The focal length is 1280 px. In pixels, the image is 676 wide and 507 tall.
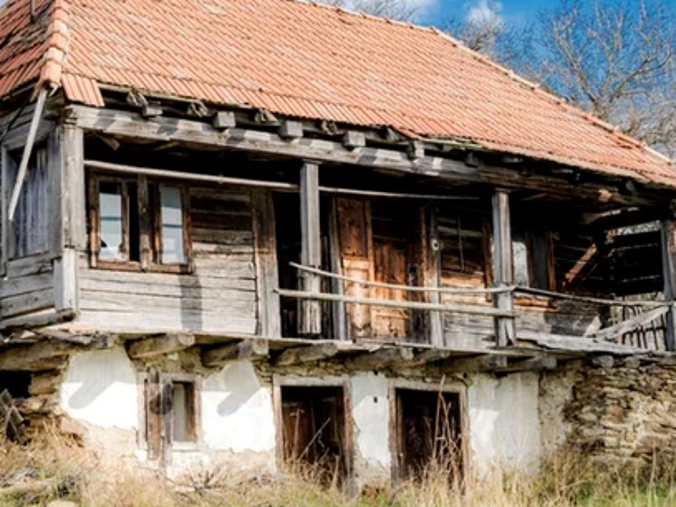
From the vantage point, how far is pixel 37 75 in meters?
13.8

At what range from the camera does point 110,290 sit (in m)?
14.8

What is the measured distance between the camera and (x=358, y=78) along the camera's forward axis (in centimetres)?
1809

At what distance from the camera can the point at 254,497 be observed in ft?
47.3

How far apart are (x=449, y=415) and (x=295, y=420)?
8.23 feet

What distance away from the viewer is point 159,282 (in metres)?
15.3

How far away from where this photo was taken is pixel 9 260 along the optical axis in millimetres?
14625

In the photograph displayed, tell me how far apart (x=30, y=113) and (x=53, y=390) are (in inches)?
123

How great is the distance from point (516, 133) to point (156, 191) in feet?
18.1

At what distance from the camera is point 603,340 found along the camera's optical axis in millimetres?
18693

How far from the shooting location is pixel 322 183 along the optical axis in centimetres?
1775

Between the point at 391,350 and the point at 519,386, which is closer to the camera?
the point at 391,350

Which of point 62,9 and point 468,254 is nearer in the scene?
point 62,9

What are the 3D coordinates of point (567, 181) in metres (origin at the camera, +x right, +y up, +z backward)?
(3.28, 1.03, -18.35)

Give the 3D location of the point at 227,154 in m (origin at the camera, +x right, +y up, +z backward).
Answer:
(-1.38, 1.24, -15.99)

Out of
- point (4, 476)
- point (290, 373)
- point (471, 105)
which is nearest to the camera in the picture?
point (4, 476)

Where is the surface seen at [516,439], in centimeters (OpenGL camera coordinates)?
(255, -267, -1849)

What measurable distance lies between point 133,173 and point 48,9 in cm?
262

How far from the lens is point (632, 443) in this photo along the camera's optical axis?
18.6m

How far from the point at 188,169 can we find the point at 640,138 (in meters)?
16.3

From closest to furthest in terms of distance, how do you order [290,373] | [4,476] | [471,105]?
[4,476], [290,373], [471,105]

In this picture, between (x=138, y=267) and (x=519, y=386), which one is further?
(x=519, y=386)

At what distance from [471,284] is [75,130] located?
7.30 meters
